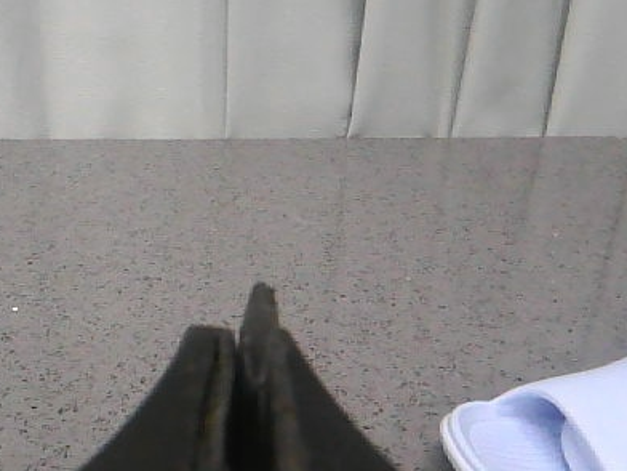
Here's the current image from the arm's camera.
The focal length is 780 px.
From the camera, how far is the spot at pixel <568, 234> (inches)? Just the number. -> 23.4
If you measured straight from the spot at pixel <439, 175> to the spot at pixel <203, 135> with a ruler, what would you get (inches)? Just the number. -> 8.5
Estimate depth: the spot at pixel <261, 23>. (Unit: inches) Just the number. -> 26.4
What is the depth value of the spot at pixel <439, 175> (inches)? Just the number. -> 26.8
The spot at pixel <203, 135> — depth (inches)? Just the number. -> 28.2
